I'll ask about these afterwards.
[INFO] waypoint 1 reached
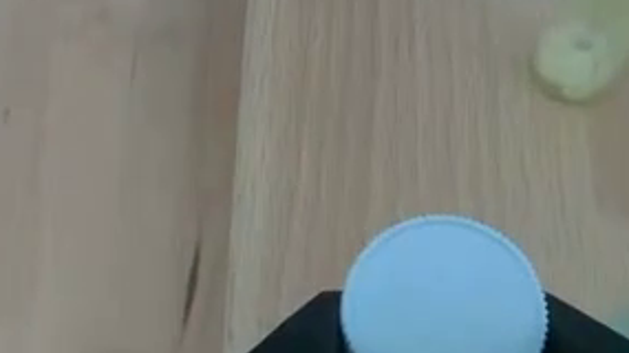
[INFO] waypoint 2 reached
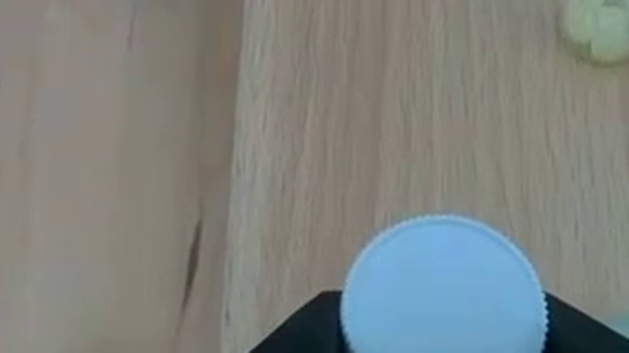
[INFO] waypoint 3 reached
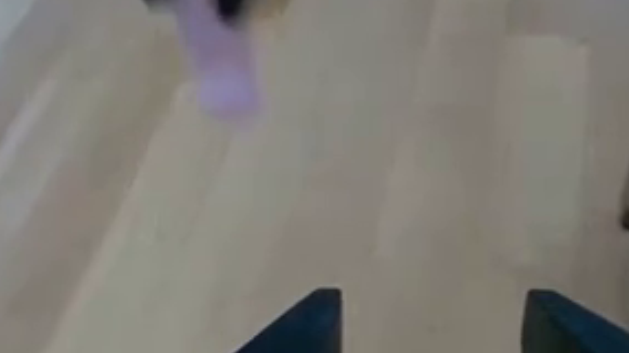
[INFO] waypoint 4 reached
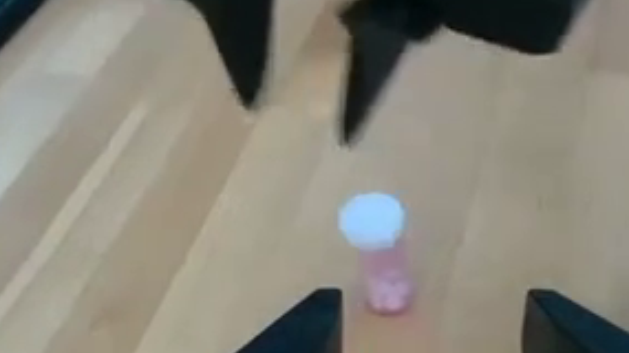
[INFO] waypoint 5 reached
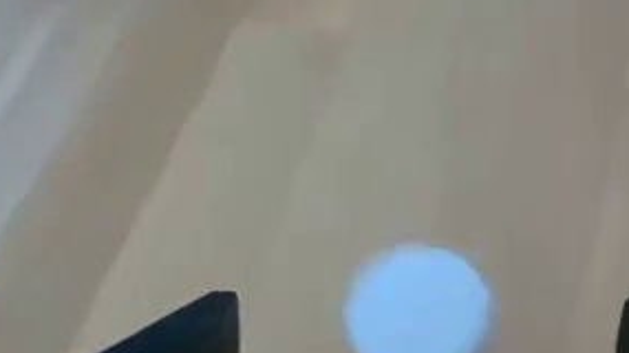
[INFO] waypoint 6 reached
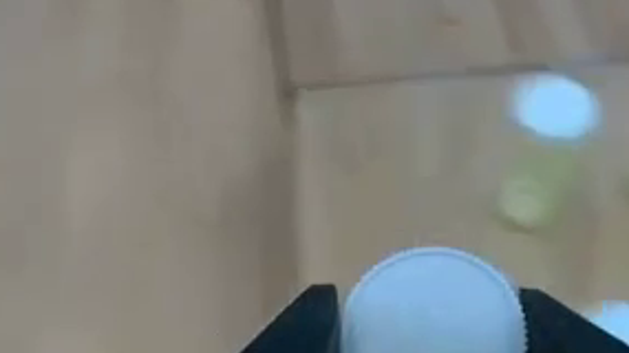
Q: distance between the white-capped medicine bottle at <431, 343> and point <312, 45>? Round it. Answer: I get 33 centimeters.
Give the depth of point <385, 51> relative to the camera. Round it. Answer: It's roughly 40 centimeters from the lens.
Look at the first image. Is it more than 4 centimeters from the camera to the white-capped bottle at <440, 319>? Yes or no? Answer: yes
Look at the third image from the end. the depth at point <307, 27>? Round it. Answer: Estimated at 51 centimeters.
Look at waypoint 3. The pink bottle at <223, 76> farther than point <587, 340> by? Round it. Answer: Approximately 18 centimeters.
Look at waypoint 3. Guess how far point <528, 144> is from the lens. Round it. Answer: About 37 centimeters from the camera.
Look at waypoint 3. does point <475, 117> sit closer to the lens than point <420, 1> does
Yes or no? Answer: yes
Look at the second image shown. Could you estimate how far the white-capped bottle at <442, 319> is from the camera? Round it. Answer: Its depth is about 9 centimeters.
